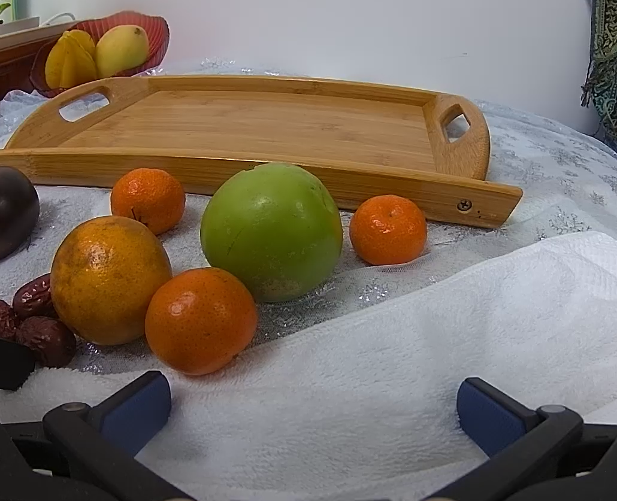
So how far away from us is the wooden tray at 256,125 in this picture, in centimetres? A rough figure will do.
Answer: approximately 36 cm
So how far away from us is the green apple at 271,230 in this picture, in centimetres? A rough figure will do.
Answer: approximately 17 cm
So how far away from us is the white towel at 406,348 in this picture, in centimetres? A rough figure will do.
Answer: approximately 17 cm
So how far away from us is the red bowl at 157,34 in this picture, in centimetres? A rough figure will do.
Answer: approximately 58 cm
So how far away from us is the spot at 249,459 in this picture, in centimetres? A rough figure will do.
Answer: approximately 13 cm
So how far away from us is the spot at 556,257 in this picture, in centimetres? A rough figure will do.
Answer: approximately 21 cm
